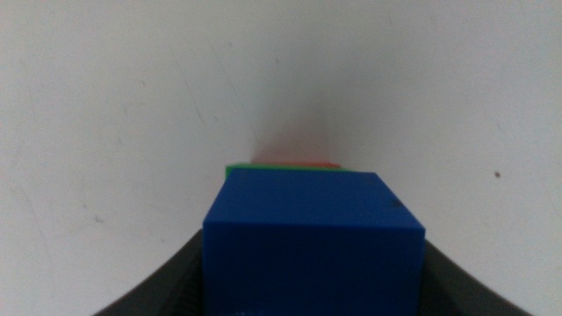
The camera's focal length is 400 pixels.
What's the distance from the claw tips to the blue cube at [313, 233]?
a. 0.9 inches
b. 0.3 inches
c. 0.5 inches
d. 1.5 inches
a.
